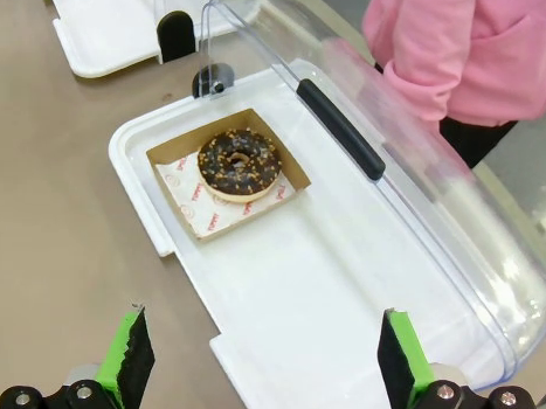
1. Guess how far the chocolate donut is from the lens.
Options: 282 millimetres | 477 millimetres
477 millimetres
2. What width must the gripper clear to close on the chocolate donut?
Options: 162 millimetres | 89 millimetres | 27 millimetres | 49 millimetres
89 millimetres
